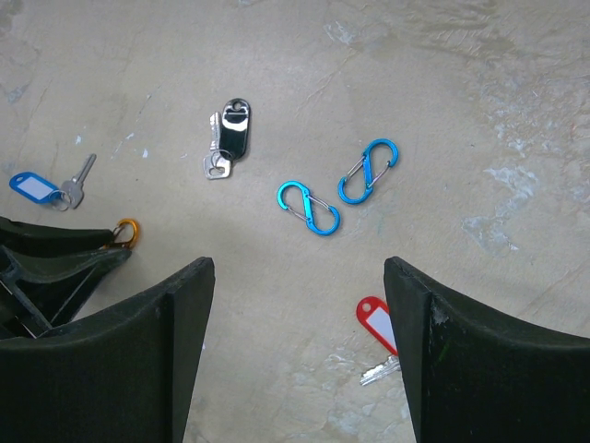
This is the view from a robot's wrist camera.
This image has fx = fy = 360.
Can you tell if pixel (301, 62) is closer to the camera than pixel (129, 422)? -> no
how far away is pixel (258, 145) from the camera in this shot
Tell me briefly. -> The estimated depth of pixel (258, 145) from the camera is 10.9 inches.
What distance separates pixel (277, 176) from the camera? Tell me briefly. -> In camera coordinates, pixel (277, 176) has a depth of 10.8 inches.
